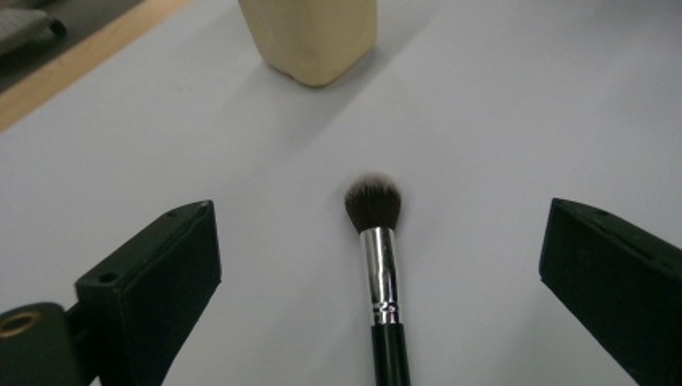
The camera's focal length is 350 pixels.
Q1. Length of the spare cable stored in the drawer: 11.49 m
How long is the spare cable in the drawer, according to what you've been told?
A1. The spare cable in the drawer is 11.49 m long.

Q2. Please tell me whether the cup at pixel (312,36) or the brush at pixel (382,266) is farther from the camera. Answer in a sentence.
A2. The farther one is the cup.

Q3. Could you estimate how much farther the surface at (86,32) is from the camera than the surface at (493,20) in centimeters? Tell me briefly.
A3. Looks like 115.2 cm.

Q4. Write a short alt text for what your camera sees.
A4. A makeup brush with dark bristles lies on a pale surface between two black gripper fingers.

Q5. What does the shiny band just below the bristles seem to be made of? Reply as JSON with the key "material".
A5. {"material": "metal"}

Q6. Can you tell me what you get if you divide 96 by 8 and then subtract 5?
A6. You get 7, since 96 divided by 8 is 12 and 12 minus 5 is 7.

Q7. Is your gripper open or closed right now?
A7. It's open.

Q8. I need to know if the table at pixel (521,121) is closer than 10 cm to the camera. True or false?
A8. false

